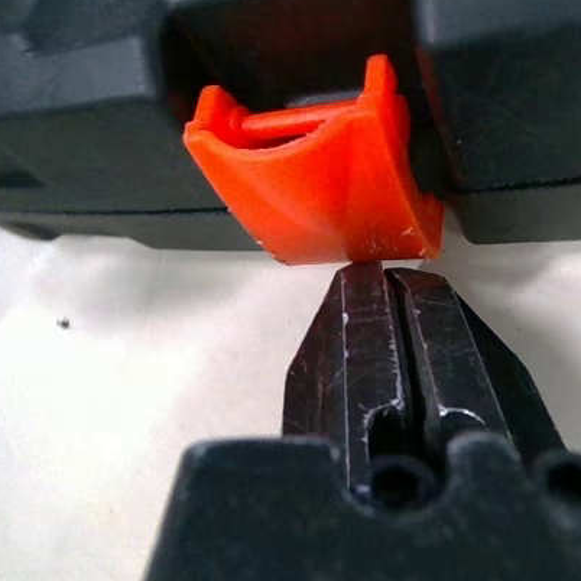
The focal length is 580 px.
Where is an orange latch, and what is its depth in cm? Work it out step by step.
Position in the image: (317, 177)
Opposite edges: (215, 191), (408, 155)
Apparent size = √((408 - 215)² + (191 - 155)²) = 196 px
Real size ≈ 2.7 cm
Distance = focal length × real size / apparent size = 580 × 2.7 / 196 = 8.0 cm
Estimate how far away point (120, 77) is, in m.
0.072
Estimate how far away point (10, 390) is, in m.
0.139
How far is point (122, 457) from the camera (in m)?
0.121
